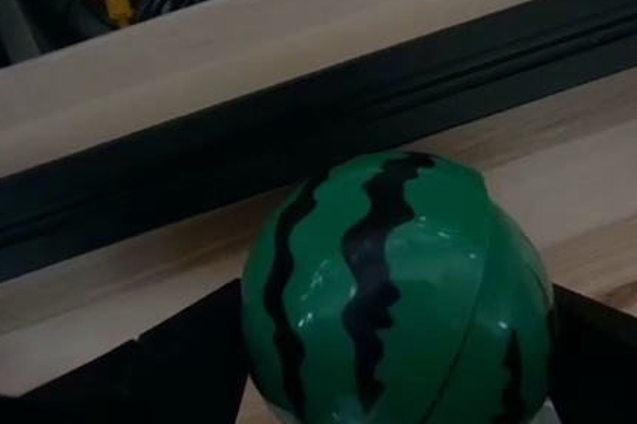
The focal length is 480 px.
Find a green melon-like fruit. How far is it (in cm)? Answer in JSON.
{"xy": [397, 291], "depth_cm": 7.5}
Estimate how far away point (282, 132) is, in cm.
9.2
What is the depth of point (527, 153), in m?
0.12
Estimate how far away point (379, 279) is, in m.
0.07
